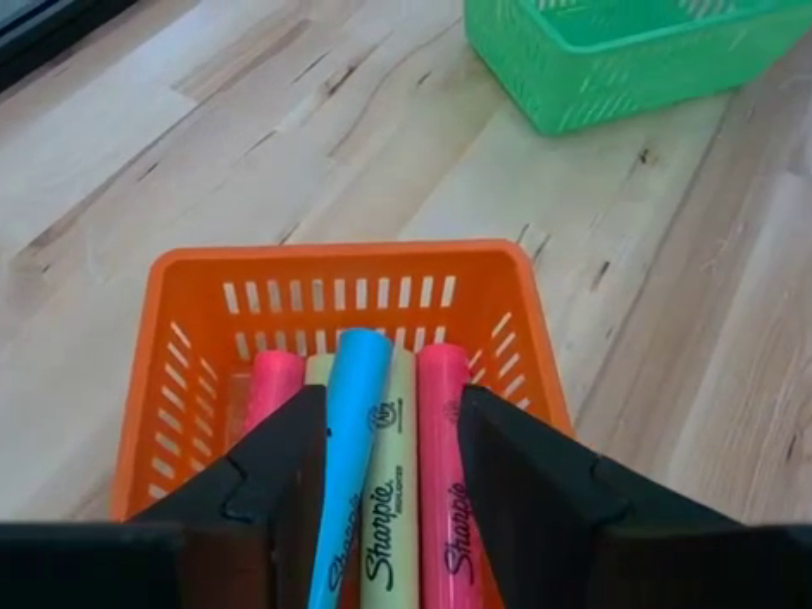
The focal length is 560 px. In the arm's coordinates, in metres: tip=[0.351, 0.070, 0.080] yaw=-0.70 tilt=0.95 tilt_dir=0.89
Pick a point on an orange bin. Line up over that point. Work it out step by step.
Orange bin: at (240, 301)
Spot straight below the gripper: (388, 509)
Gap right in the image ≈ -0.045 m
Gap up in the image ≈ 0.060 m
Image right, in the arm's axes = (cos(yaw), sin(yaw)) = (cos(-0.70), sin(-0.70)) = (0.765, -0.644)
Image up, in the arm's axes = (-sin(yaw), cos(yaw)) = (0.644, 0.765)
Move = gap right × image right + gap up × image up = -0.045 × (0.765, -0.644) + 0.060 × (0.644, 0.765) = (0.004, 0.075) m
New position = tip + move = (0.351, 0.070) + (0.004, 0.075) = (0.355, 0.145) m
Distance to move = √(0.004² + 0.075²) = 0.075 m
Lined up before the move (within 0.02 m)? 0.075 ≥ 0.02, so no
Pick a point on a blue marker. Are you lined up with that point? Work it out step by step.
Blue marker: at (362, 361)
Spot straight below the gripper: (388, 509)
Gap right in the image ≈ -0.006 m
Gap up in the image ≈ 0.040 m
Image right, in the arm's axes = (cos(yaw), sin(yaw)) = (cos(-0.70), sin(-0.70)) = (0.765, -0.644)
Image up, in the arm's axes = (-sin(yaw), cos(yaw)) = (0.644, 0.765)
Move = gap right × image right + gap up × image up = -0.006 × (0.765, -0.644) + 0.040 × (0.644, 0.765) = (0.021, 0.034) m
New position = tip + move = (0.351, 0.070) + (0.021, 0.034) = (0.372, 0.104) m
Distance to move = √(0.021² + 0.034²) = 0.040 m
Lined up (within 0.02 m)? 0.040 ≥ 0.02, so no
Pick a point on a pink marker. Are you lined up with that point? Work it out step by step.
Pink marker: at (450, 535)
Spot straight below the gripper: (388, 509)
Gap right in the image ≈ 0.018 m
Gap up in the image ≈ -0.007 m
Image right, in the arm's axes = (cos(yaw), sin(yaw)) = (cos(-0.70), sin(-0.70)) = (0.765, -0.644)
Image up, in the arm's axes = (-sin(yaw), cos(yaw)) = (0.644, 0.765)
Move = gap right × image right + gap up × image up = 0.018 × (0.765, -0.644) + (-0.007) × (0.644, 0.765) = (0.009, -0.017) m
New position = tip + move = (0.351, 0.070) + (0.009, -0.017) = (0.360, 0.053) m
Distance to move = √(0.009² + (-0.017)²) = 0.019 m
Lined up (within 0.02 m)? 0.019 < 0.02, so yes
